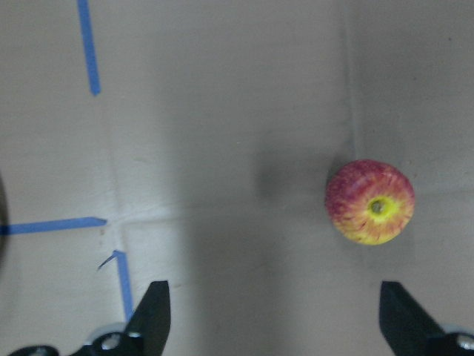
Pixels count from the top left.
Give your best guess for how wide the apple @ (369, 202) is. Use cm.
Around 7.0 cm
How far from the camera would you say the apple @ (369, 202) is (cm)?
Around 27.4 cm
